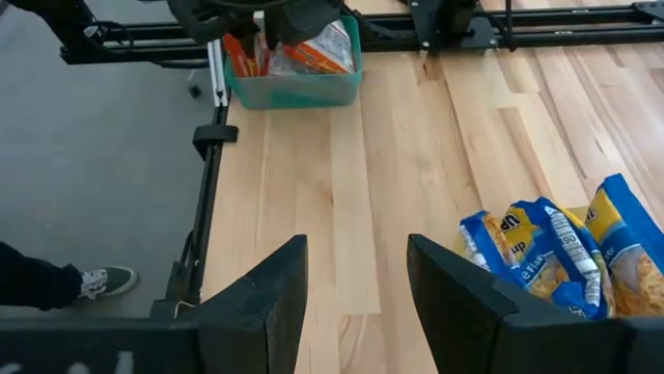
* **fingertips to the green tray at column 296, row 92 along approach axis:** 15.3 in
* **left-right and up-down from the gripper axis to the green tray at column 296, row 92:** 2.2 in to the left and 0.7 in up
